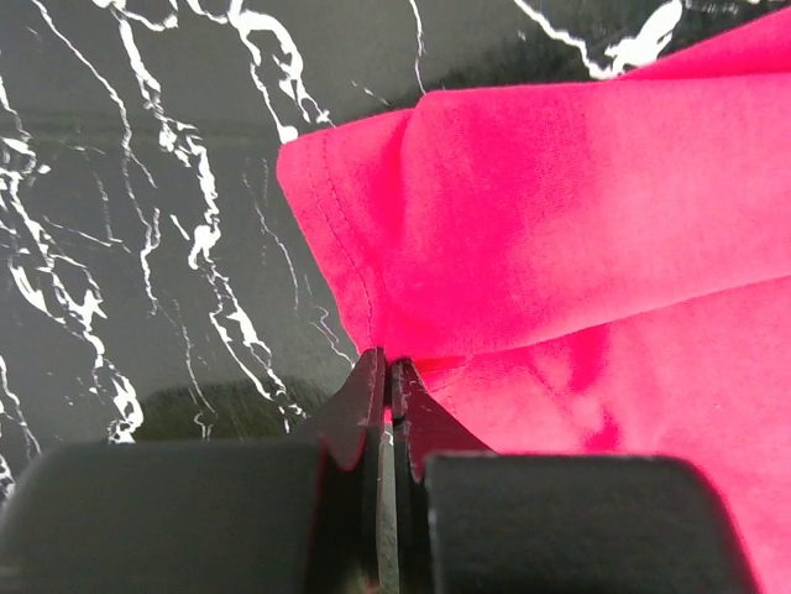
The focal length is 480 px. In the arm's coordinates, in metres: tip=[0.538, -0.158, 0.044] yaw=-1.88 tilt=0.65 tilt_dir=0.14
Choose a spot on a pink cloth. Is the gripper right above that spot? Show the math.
Pink cloth: pixel (572, 248)
Where the gripper would land: (391, 364)
Gap right in the picture ~ 0.049 m
Gap up in the picture ~ 0.039 m
Picture right, in the arm's axes = (cos(yaw), sin(yaw)) = (cos(-1.88), sin(-1.88)) = (-0.304, -0.953)
Picture up, in the arm's axes = (-sin(yaw), cos(yaw)) = (0.953, -0.304)
Move = gap right * picture right + gap up * picture up = 0.049 * (-0.304, -0.953) + 0.039 * (0.953, -0.304) = (0.022, -0.059) m
Target = tip + move = (0.538, -0.158) + (0.022, -0.059) = (0.560, -0.217) m
Length of the move = sqrt(0.022**2 + (-0.059)**2) = 0.063 m
Lined up (within 0.02 m)? 0.063 >= 0.02, so no
